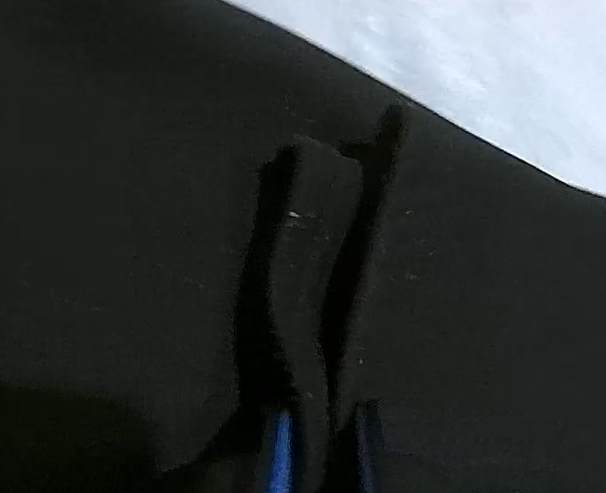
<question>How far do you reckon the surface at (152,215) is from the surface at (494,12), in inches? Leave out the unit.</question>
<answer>6.5</answer>
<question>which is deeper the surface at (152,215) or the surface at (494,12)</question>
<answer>surface at (494,12)</answer>
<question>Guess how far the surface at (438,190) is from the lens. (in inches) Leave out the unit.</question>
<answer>5.6</answer>
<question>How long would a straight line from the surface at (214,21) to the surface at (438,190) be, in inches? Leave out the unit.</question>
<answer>3.1</answer>
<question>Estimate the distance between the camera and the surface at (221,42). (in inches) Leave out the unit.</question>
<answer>5.8</answer>
